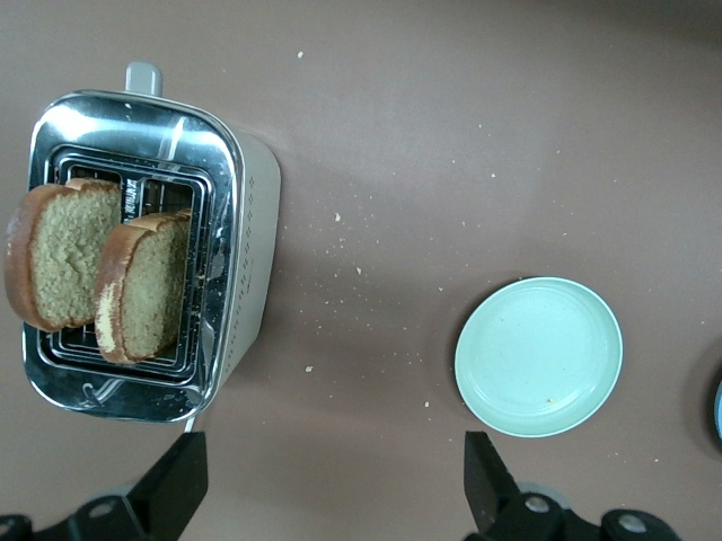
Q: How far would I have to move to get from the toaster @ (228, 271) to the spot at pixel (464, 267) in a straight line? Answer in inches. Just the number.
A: 11.2
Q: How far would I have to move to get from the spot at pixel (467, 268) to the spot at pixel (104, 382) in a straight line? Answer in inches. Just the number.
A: 14.9
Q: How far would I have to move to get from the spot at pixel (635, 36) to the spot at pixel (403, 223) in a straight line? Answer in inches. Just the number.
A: 12.6
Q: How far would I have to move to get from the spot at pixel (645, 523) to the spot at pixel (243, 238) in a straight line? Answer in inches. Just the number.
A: 11.8
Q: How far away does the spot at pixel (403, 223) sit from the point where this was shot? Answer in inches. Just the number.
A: 19.7
